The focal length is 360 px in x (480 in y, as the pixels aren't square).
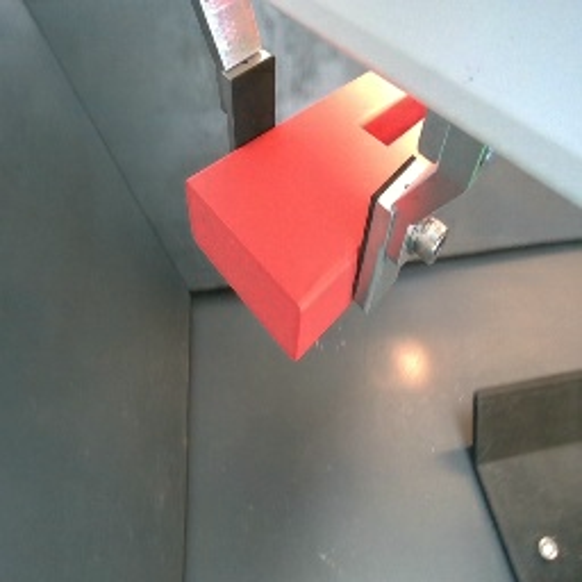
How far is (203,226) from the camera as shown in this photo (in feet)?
0.47

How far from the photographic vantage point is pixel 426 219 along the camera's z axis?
0.10 m

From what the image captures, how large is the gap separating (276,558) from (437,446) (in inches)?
5.21

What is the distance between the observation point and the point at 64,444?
18.9cm

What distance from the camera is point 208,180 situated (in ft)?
0.46

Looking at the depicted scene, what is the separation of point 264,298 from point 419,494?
19.1 centimetres

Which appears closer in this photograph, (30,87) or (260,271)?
(260,271)

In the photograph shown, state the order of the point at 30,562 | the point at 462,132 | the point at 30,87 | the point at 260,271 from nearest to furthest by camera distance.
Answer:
the point at 462,132
the point at 260,271
the point at 30,562
the point at 30,87

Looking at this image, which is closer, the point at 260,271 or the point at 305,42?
the point at 260,271

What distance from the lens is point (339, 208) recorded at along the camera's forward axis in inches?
5.26

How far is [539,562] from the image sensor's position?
0.730ft

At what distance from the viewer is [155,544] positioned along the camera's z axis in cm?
20.9

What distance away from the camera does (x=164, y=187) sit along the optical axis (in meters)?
0.31

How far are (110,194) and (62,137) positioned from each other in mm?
44

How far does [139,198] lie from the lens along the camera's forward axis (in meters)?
0.31

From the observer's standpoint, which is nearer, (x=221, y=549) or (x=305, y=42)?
(x=221, y=549)

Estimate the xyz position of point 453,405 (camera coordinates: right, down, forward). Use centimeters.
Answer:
(13.5, 6.7, 28.1)

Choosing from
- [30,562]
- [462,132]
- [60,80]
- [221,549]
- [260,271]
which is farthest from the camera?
[60,80]

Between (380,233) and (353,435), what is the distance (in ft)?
0.61

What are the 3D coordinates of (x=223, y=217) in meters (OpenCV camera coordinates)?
(-0.022, -0.021, 0.129)

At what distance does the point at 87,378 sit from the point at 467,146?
0.22 m

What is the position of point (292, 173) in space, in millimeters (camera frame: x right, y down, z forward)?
(3, -36, 144)

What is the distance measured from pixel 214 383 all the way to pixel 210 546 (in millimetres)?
90
